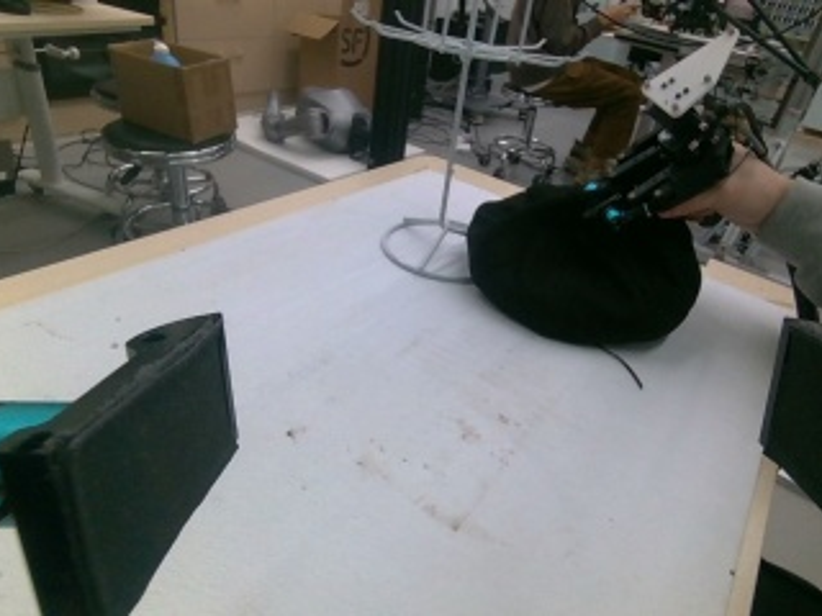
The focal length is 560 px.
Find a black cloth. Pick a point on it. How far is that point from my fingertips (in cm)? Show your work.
Where the fingertips would meet: pixel (489, 345), depth: about 11.4 cm
Black cloth: pixel (594, 283), depth: about 48.8 cm
Ahead = object depth - fingertip depth = 48.8 - 11.4 = 37.4 cm
Right of the fingertips: about 12.4 cm
Down from the fingertips: about -2.9 cm
Distance = sqrt(ahead^2 + right^2 + down^2) = sqrt(37.4^2 + 12.4^2 + (-2.9)^2) = 39.5 cm
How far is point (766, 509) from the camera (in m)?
0.360
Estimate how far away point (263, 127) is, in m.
2.732
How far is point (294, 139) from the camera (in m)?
2.755
